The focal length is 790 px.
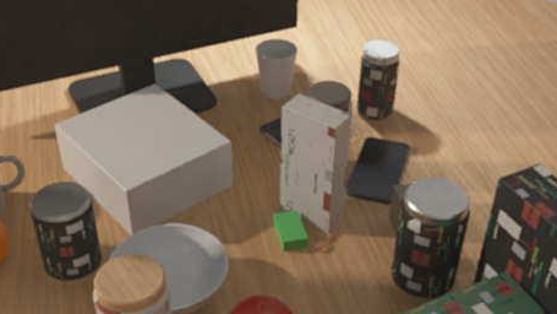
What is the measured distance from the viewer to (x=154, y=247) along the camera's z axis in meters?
1.024

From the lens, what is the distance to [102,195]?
3.627 ft

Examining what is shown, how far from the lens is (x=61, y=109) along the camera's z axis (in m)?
1.315

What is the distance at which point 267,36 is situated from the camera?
152.1 cm

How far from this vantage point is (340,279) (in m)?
1.019

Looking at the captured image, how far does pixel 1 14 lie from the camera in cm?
115.7

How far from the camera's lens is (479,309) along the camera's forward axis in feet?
2.780

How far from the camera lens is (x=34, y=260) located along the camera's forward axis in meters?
1.038

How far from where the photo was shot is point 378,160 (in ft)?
3.957
